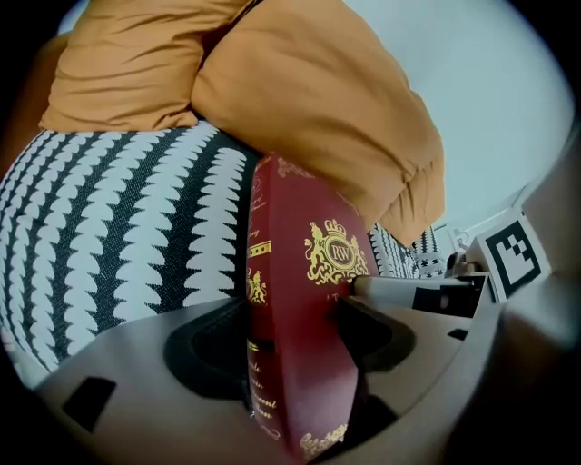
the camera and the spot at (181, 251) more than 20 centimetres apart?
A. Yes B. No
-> B.
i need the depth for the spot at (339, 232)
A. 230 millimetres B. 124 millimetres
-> B.
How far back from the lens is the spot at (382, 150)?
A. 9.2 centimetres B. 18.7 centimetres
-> B.
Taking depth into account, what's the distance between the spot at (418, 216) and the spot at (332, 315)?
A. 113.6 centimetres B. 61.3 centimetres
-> B.
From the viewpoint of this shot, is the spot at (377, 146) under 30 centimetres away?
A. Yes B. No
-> A.
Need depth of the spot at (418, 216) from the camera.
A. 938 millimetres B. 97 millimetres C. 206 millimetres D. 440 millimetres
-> D.
